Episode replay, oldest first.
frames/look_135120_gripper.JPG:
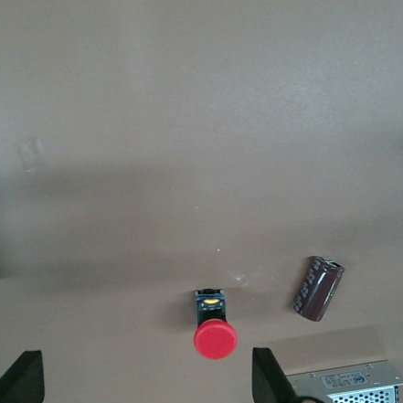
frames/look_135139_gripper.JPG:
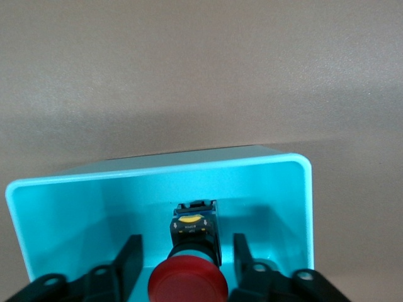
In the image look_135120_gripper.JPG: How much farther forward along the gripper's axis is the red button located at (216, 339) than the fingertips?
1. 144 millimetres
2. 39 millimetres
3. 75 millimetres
1
